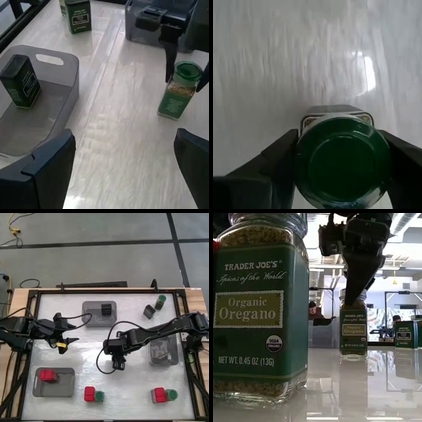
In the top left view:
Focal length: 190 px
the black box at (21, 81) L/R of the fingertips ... Left.
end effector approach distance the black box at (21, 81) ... 24.6 cm.
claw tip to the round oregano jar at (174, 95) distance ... 24.2 cm.
